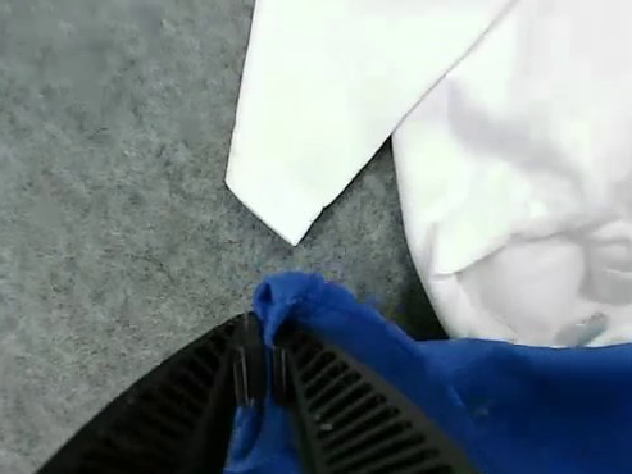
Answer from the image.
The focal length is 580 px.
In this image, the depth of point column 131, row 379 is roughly 0.214 m.
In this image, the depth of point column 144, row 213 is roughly 0.203 m.
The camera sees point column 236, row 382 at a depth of 0.118 m.
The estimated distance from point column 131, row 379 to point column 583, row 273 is 0.162 m.
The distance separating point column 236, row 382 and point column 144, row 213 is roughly 0.104 m.
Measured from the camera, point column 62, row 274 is 0.206 m away.
